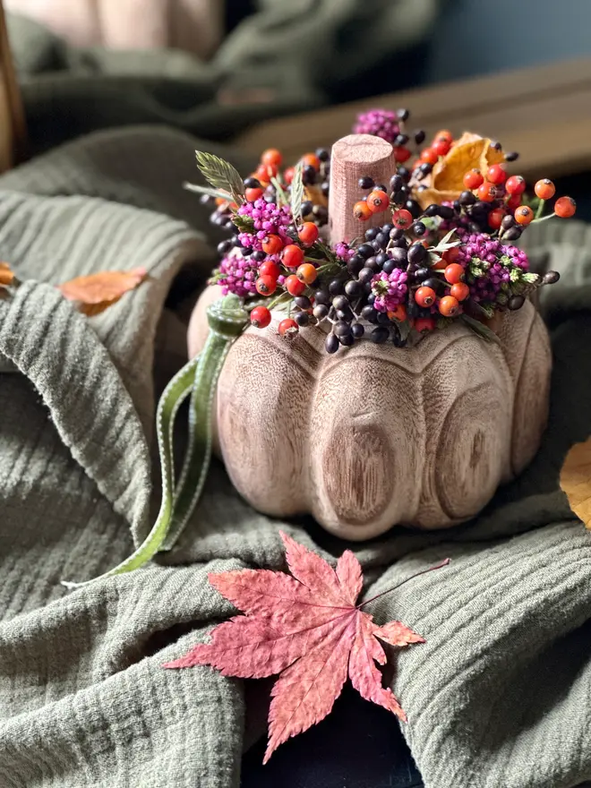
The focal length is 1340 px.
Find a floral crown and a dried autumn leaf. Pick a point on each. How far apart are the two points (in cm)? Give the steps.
Floral crown: pixel (396, 254), depth ≈ 45.4 cm
Dried autumn leaf: pixel (301, 638), depth ≈ 45.3 cm
Difference in the image plane ≈ 13.3 cm
Depth difference = 45.4 - 45.3 = 0.1 cm
Distance = sqrt(difference in the image plane^2 + depth difference^2) = sqrt(13.3^2 + 0.1^2) = 13.3 cm
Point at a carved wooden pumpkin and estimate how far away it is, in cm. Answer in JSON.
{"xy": [379, 403], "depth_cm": 46.3}
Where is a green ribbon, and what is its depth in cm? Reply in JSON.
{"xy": [199, 435], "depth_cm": 51.6}
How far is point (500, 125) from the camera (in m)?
0.705
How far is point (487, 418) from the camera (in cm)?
47.7
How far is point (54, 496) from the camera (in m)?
0.505
